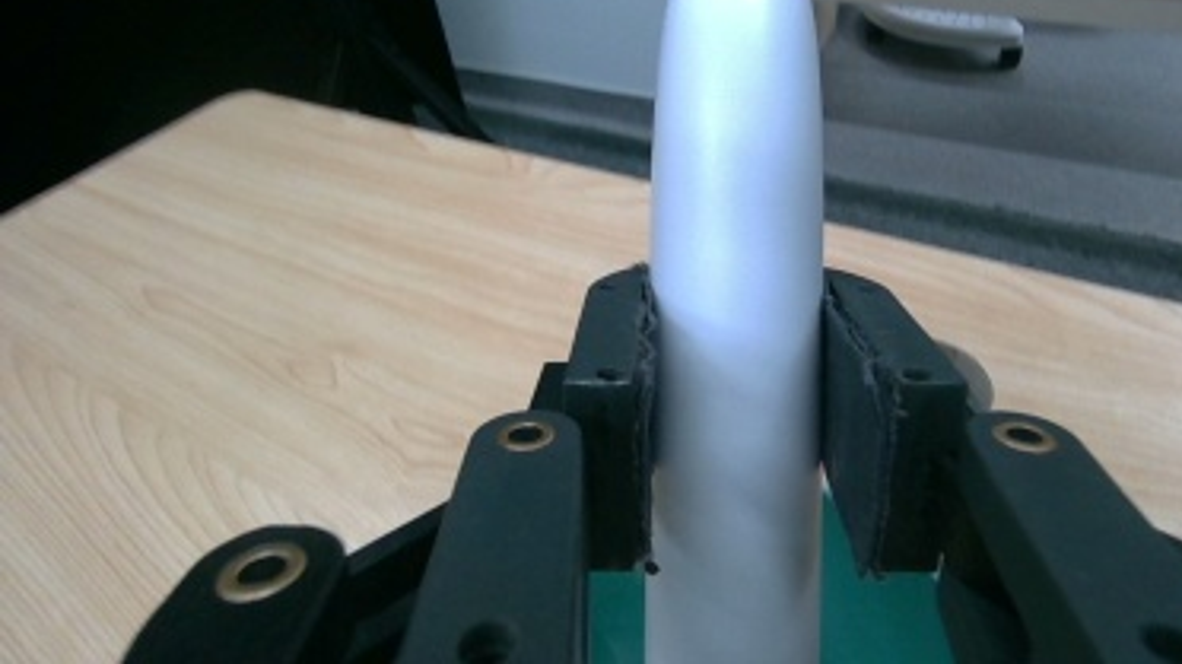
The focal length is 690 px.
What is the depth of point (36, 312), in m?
0.36
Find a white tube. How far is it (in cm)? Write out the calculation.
Position in the image: (735, 223)
Edges: (652, 282), (820, 283)
Size in the image = √((820 - 652)² + (283 - 282)²) = 168 px
Actual size ≈ 2.2 cm
Distance from the camera = focal length · actual size / size in the image = 690 · 2.2 / 168 = 9.0 cm
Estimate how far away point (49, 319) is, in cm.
35.8
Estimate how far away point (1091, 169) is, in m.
1.33
